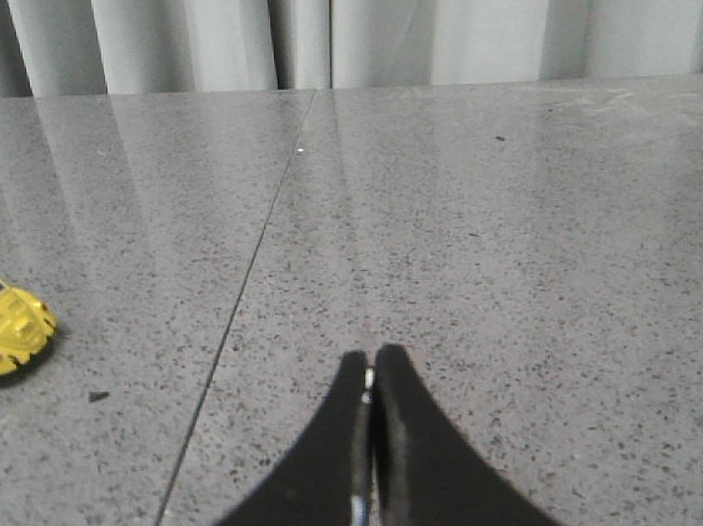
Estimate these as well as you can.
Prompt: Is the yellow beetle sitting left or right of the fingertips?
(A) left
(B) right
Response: A

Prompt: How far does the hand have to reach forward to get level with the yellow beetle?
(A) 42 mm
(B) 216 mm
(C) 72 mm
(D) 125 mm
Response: D

